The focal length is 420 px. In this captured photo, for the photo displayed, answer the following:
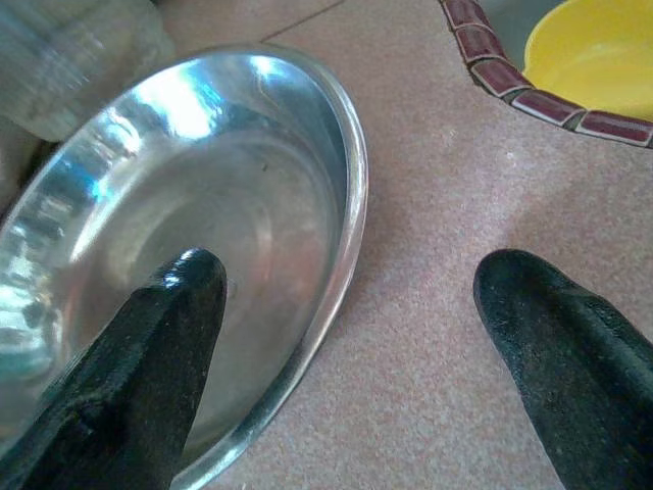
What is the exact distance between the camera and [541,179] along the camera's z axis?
11.8 centimetres

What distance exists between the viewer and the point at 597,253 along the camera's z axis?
10.4 cm

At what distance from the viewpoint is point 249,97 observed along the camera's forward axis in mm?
159

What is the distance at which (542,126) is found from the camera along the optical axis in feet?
0.407

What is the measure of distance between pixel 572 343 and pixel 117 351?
2.89 inches

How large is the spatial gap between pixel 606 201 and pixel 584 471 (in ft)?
0.235

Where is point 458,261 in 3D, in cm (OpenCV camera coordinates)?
(3.7, 0.4, 11.8)

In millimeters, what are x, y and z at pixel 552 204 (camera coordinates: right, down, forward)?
(62, -12, 113)

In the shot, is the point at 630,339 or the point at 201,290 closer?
the point at 630,339

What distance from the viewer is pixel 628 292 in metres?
0.098

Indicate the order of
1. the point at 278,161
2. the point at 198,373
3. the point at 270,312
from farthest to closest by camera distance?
the point at 278,161, the point at 270,312, the point at 198,373

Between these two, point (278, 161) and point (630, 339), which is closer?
point (630, 339)

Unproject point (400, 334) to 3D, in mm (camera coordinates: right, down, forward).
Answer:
(20, 25, 117)

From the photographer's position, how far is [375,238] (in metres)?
0.133

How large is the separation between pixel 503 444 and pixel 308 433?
2.07 inches

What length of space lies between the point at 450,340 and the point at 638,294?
46 millimetres

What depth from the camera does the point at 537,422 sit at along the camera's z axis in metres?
0.080

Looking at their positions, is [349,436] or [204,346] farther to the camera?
[349,436]

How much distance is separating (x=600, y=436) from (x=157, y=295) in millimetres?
77

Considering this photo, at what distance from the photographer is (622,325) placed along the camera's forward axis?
0.218 ft

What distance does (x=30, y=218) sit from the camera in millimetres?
179

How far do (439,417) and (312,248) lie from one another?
66 mm

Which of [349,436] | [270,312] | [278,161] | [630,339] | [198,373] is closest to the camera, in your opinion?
[630,339]
